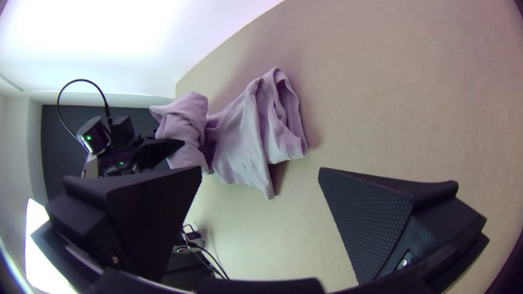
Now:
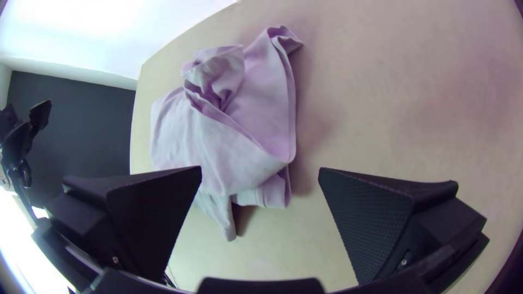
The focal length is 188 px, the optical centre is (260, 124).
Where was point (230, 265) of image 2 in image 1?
[271, 225]
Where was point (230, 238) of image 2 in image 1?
[269, 197]
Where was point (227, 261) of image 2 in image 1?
[269, 221]
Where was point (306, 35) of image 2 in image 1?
[301, 41]
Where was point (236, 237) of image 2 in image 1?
[274, 196]
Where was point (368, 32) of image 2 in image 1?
[338, 31]
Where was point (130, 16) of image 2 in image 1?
[164, 44]
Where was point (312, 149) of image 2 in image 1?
[315, 114]
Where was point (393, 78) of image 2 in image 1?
[357, 56]
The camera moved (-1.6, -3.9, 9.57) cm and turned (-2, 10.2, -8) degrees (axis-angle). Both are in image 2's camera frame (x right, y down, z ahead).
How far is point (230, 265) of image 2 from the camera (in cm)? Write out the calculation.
In image 1: (271, 225)
Lens distortion: too large to triangulate
Depth ≈ 22.3 cm
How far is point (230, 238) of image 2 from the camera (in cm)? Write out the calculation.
In image 1: (269, 197)
Lens distortion: too large to triangulate
Depth ≈ 21.0 cm
